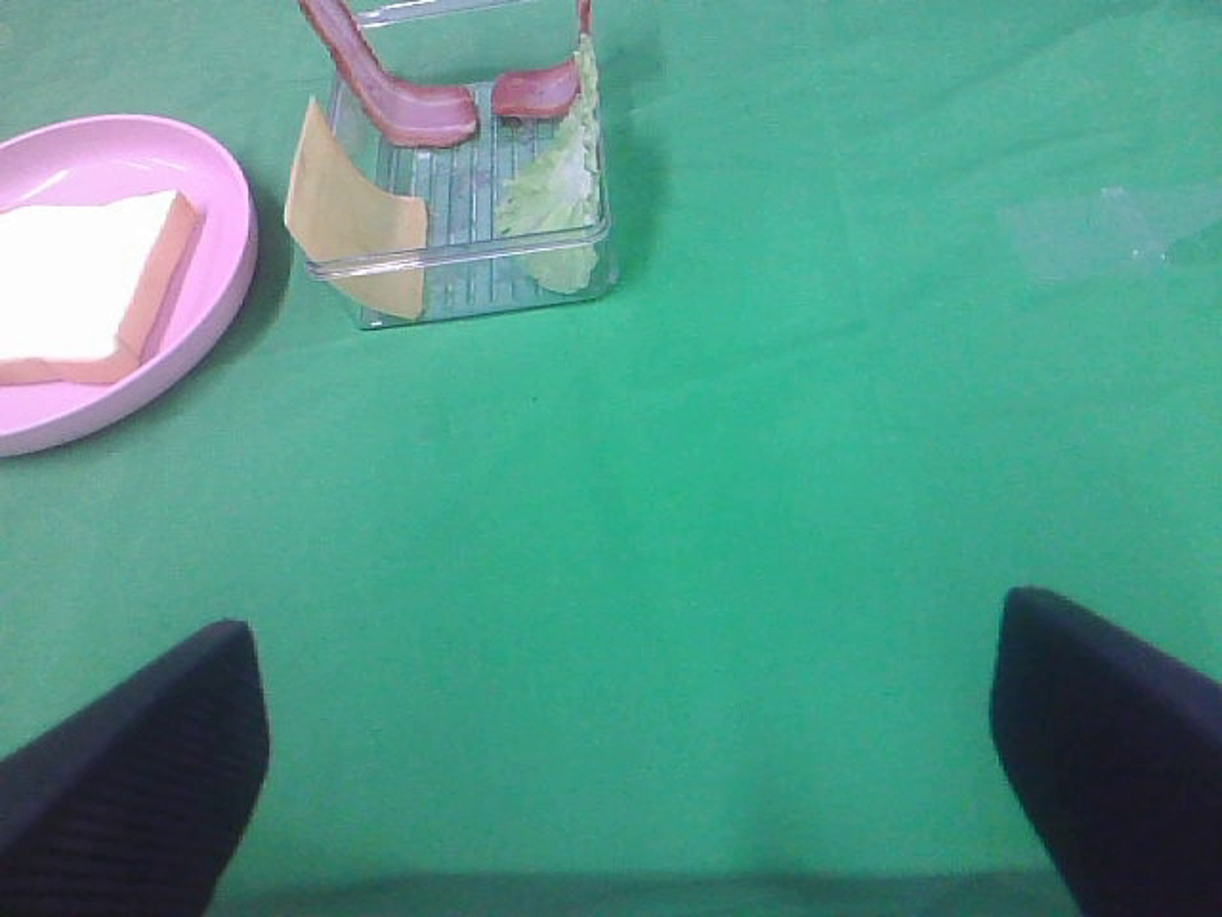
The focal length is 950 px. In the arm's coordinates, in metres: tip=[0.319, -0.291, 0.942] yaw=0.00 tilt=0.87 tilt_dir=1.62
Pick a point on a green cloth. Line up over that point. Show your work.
Green cloth: at (625, 581)
Going straight down, the gripper lands at: (637, 844)
Gap right in the picture ≈ -0.002 m
Gap up in the picture ≈ 0.090 m
Picture right, in the arm's axes = (cos(yaw), sin(yaw)) = (cos(0.00), sin(0.00)) = (1.000, 0.000)
Picture up, in the arm's axes = (-sin(yaw), cos(yaw)) = (0.000, 1.000)
Move = gap right · picture right + gap up · picture up = -0.002 · (1.000, 0.000) + 0.090 · (0.000, 1.000) = (-0.002, 0.090) m
New position = tip + move = (0.319, -0.291) + (-0.002, 0.090) = (0.317, -0.201) m
Distance to move = √((-0.002)² + 0.090²) = 0.090 m
Already lined up (within 0.02 m)? 0.090 ≥ 0.02, so no
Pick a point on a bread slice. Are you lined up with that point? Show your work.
Bread slice: at (86, 272)
Going straight down, the gripper lands at: (637, 844)
Gap right in the picture ≈ -0.252 m
Gap up in the picture ≈ 0.251 m
Picture right, in the arm's axes = (cos(yaw), sin(yaw)) = (cos(0.00), sin(0.00)) = (1.000, 0.000)
Picture up, in the arm's axes = (-sin(yaw), cos(yaw)) = (0.000, 1.000)
Move = gap right · picture right + gap up · picture up = -0.252 · (1.000, 0.000) + 0.251 · (0.000, 1.000) = (-0.252, 0.251) m
New position = tip + move = (0.319, -0.291) + (-0.252, 0.251) = (0.067, -0.040) m
Distance to move = √((-0.252)² + 0.251²) = 0.356 m
Lined up (within 0.02 m)? 0.356 ≥ 0.02, so no
